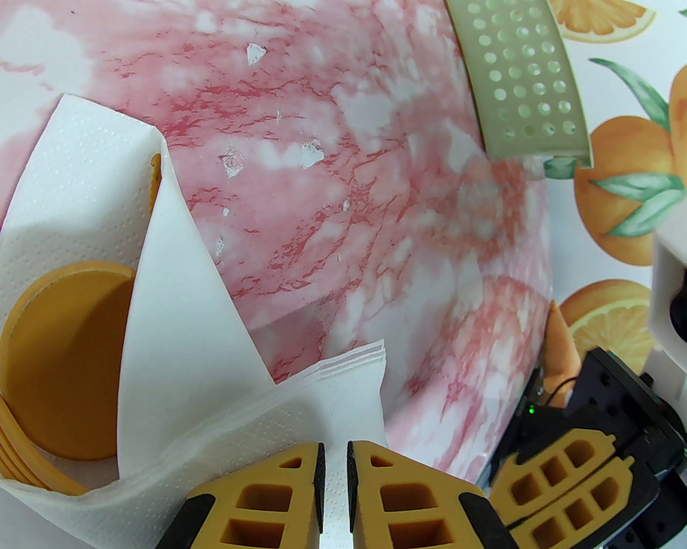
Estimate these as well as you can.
Estimate the distance that separates the point at (430, 94) and the spoon at (64, 354). Roughly is fine.
200 mm.
Who is nearer to the camera, the point at (347, 64) or the point at (524, 230)?
The point at (347, 64).
Report the point-to-point distance between the point at (364, 487) and the point at (524, 230). Roughly is fine.
352 mm.
nearer the camera? the point at (108, 362) or the point at (430, 94)
The point at (108, 362).
Please tell me the depth of the spoon at (64, 354) as seen from the camera. Roughly is fine.
55 mm.
Depth reading at the point at (364, 487)? Roughly is fine.
67 mm.
